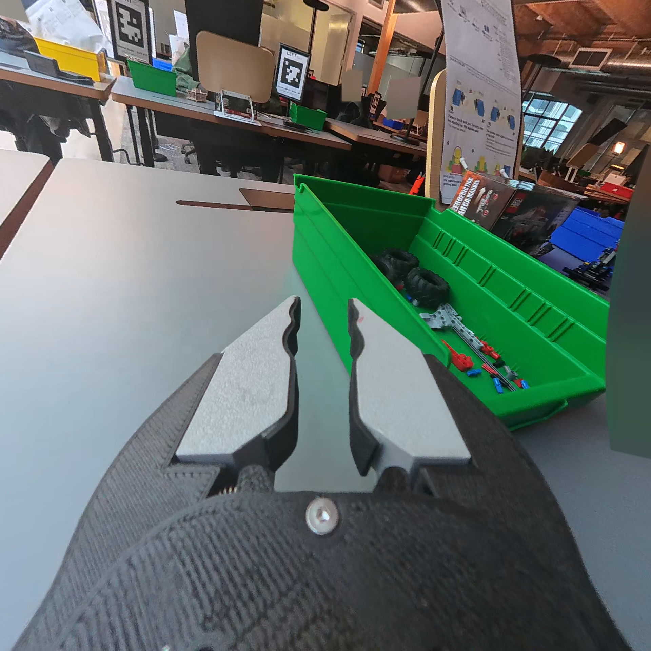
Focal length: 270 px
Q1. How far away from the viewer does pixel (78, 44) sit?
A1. 119.9 centimetres.

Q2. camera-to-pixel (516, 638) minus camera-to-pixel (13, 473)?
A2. -9.8 centimetres.

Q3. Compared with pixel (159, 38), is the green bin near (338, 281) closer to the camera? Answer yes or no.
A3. Yes.

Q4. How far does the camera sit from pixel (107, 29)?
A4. 177.2 centimetres.

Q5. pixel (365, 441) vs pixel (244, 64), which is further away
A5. Pixel (244, 64).

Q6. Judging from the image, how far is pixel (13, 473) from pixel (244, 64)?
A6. 175.2 centimetres.

